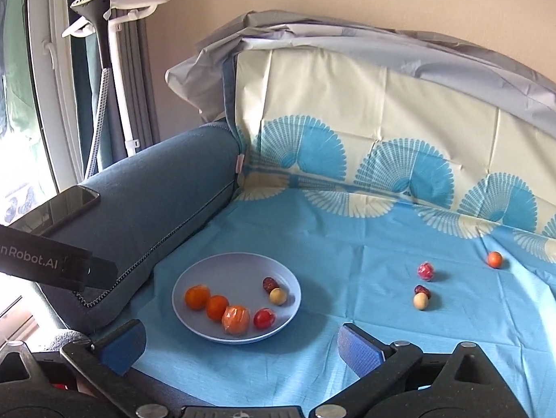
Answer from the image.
With respect to the blue cloth at <354, 267>, the red fruit at <264, 318> is positioned to the left in the frame.
In the frame, the blue cloth at <354, 267> relative to the small orange fruit at <196, 296> is on the right.
Carrying the plate at <235, 275> to the blue cloth at <354, 267> means a horizontal move to the right in the frame.
